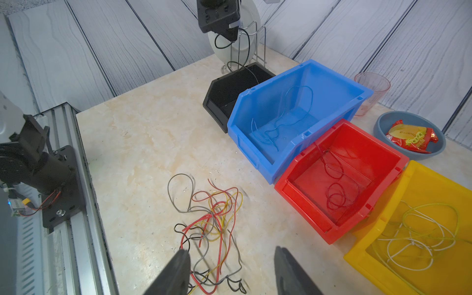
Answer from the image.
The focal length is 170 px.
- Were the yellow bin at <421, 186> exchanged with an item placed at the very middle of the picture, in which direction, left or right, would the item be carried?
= right
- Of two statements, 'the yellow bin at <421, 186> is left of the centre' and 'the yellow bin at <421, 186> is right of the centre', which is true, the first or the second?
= the second
